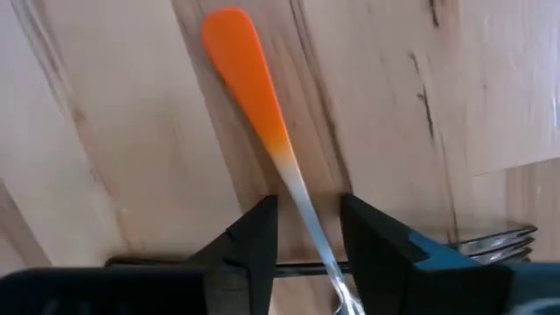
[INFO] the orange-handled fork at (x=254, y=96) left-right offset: left by 21 mm
